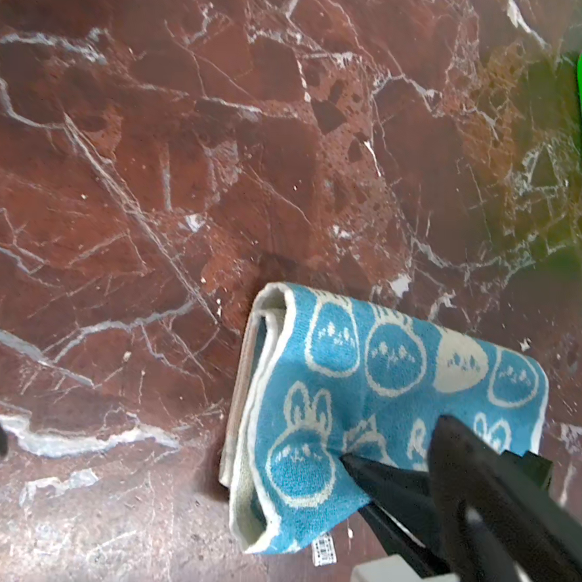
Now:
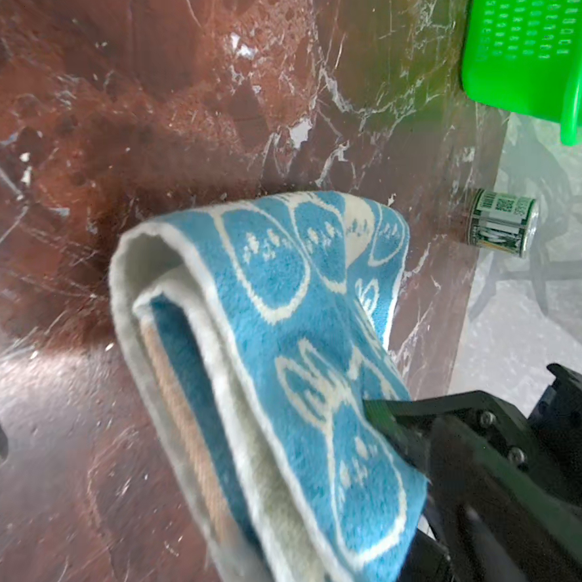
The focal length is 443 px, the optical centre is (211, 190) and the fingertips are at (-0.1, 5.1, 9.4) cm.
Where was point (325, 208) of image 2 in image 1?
[408, 334]
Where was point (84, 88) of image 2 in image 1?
[247, 265]
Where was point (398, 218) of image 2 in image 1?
[529, 364]
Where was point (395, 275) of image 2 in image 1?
[534, 422]
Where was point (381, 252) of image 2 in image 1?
[507, 394]
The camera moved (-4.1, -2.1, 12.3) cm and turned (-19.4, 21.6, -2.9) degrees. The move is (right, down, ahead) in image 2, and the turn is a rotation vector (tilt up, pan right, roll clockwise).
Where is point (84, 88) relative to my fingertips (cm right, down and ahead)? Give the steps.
Match in image 1: (247, 265)
Lens distortion: small, but non-square pixels can throw off triangulation
Depth by eye ≈ 14.3 cm
Right of the camera ≈ -4.1 cm
Down from the camera ≈ -3.1 cm
From the fingertips = (right, down, depth) − fingertips = (-4.1, -3.1, 14.3) − (-0.1, 5.1, 9.4) = (-4.0, -8.2, 4.9) cm
Between the fingers? no
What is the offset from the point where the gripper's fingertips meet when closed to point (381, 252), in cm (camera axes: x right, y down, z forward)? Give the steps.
Match in image 1: (507, 394)
Lens distortion: small
Without the rotation = (507, 394) rotated by (19.4, -21.6, 2.9) degrees = (287, 222)
Parallax in x = 287 − 381 = -94 px
Pixels from centre = 287 − 211 = 76 px
Depth = (focal length × move right − pixels from centre × move ahead) ÷ parallax = (443 × (-4.1) − 76 × 12.3) ÷ (-94) = (-1816.3 − 934.8) ÷ (-94) = -2751.1 ÷ (-94) = 29.3 cm
Right of the camera ≈ 11.3 cm
Down from the camera ≈ 3.9 cm
From the fingertips = (right, down, depth) − fingertips = (11.3, 3.9, 29.3) − (-0.1, 5.1, 9.4) = (11.4, -1.2, 19.9) cm
Between the fingers? no
